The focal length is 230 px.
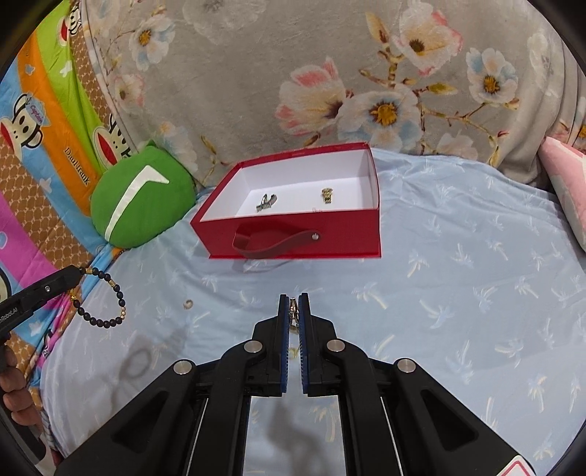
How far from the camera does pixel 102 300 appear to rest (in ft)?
1.326

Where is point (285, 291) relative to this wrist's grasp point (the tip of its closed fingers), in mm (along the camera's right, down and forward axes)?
(-14, 30, 202)

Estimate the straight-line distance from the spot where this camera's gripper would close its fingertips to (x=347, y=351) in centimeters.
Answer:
5.7

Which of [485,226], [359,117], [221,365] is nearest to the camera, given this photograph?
[221,365]

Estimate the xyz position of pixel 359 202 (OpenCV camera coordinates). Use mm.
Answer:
(131, -88, 442)

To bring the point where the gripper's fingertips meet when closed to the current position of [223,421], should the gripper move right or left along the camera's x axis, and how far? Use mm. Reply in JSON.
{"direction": "left", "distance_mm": 20}

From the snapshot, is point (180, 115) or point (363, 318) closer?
point (363, 318)

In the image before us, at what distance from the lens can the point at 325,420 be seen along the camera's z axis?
178 millimetres

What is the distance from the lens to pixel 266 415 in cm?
19.4

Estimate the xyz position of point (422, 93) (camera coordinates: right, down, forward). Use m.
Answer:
(0.291, -0.349, 0.370)

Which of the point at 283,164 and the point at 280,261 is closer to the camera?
the point at 280,261

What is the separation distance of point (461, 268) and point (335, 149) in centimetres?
35.5

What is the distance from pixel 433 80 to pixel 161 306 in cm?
73.7

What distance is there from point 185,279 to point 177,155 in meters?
0.424

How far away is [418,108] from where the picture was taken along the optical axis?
40.5 cm

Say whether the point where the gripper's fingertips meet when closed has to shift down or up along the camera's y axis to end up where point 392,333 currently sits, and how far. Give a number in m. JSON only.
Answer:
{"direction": "down", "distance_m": 0.068}

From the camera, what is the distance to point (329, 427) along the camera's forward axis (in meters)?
0.171

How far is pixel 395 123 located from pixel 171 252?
0.622 metres

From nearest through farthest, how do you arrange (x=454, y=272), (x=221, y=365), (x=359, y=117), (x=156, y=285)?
(x=221, y=365), (x=454, y=272), (x=156, y=285), (x=359, y=117)

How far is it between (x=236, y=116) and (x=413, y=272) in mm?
531

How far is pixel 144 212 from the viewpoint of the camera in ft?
1.813

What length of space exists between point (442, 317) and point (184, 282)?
43.3 cm

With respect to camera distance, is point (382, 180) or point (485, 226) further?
point (382, 180)

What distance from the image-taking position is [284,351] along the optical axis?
8.0 centimetres

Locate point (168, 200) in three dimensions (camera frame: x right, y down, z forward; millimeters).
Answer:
(-375, -136, 591)

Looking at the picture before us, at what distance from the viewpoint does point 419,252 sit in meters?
0.325

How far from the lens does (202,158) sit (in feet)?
2.001
